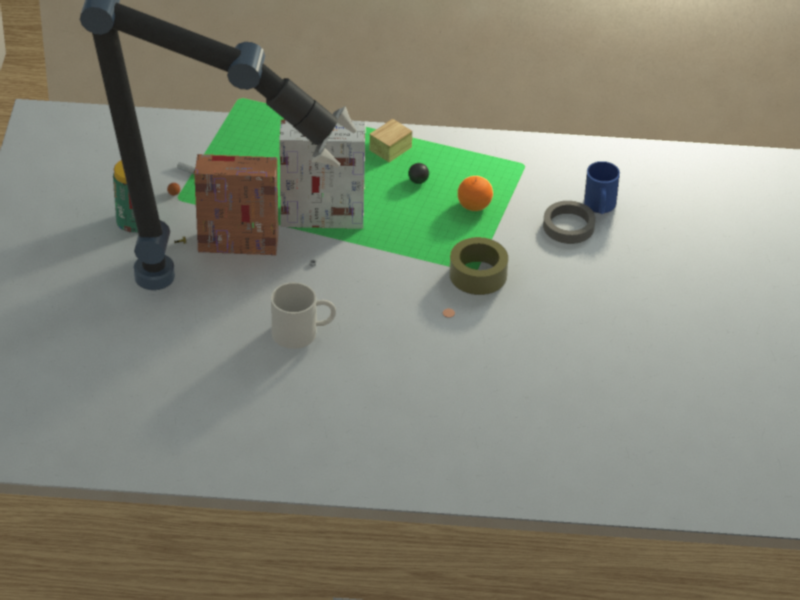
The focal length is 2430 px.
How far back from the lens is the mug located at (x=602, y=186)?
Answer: 4.72 metres
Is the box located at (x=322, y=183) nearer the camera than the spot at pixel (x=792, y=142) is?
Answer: Yes
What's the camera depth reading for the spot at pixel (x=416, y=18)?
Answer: 5.18 metres
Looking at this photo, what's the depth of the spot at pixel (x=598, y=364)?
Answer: 4.46 metres
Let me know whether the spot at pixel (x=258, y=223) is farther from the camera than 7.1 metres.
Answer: No
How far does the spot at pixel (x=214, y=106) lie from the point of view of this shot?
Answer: 5.38 metres
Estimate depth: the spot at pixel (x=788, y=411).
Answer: 4.39 metres
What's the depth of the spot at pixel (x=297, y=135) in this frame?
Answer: 4.58 metres
